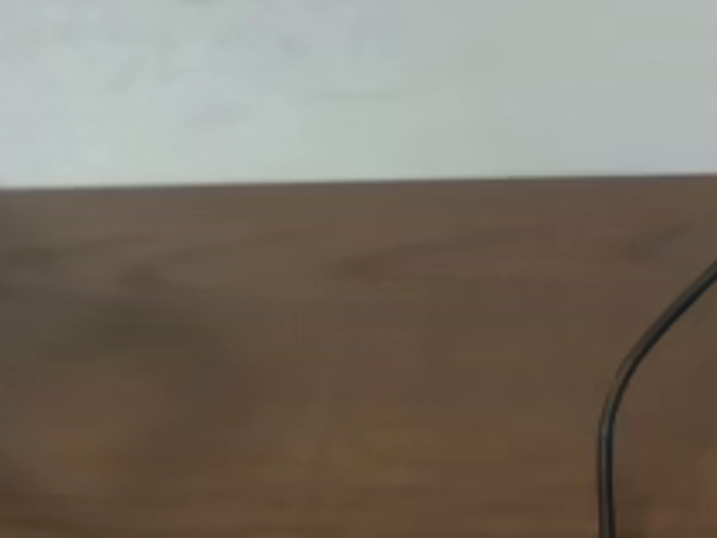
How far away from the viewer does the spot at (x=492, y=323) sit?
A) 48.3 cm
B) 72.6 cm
A
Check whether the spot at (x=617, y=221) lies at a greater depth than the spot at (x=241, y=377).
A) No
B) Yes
B
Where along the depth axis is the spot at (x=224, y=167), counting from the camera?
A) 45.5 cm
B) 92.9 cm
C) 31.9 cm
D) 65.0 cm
D
